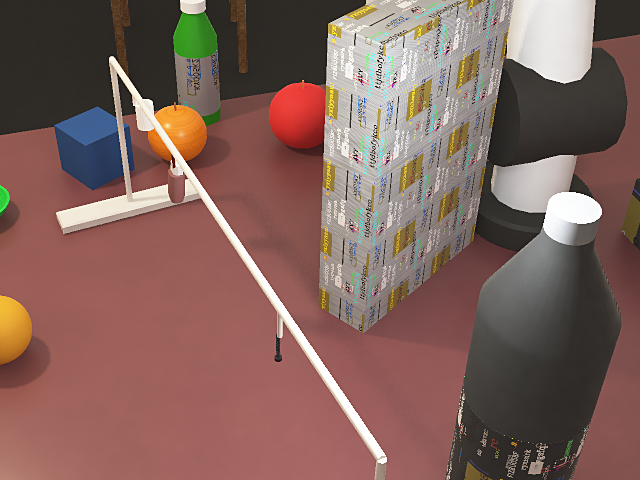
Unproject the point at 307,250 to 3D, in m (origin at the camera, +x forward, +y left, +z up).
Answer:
(0.968, 0.013, -0.011)

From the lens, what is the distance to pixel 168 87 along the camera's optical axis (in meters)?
2.84

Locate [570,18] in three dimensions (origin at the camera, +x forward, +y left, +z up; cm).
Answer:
(86.2, -23.9, 21.2)

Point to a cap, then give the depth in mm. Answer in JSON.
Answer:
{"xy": [142, 118], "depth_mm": 863}

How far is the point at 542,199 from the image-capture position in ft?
3.16

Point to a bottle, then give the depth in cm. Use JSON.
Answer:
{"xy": [197, 62], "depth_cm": 110.1}

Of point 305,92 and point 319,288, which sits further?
point 305,92

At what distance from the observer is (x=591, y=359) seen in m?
0.54

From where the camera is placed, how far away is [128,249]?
962mm

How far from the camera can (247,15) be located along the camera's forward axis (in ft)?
10.71

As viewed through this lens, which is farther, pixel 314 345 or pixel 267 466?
pixel 314 345

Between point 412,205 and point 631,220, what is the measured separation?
297 mm

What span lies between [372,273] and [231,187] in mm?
287

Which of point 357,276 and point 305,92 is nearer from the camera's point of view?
point 357,276

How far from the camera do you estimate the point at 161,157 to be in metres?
1.08

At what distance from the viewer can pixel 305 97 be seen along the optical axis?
3.530 feet

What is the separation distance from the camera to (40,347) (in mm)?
846

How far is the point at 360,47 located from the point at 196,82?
18.11 inches

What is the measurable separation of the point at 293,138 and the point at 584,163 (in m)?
0.36
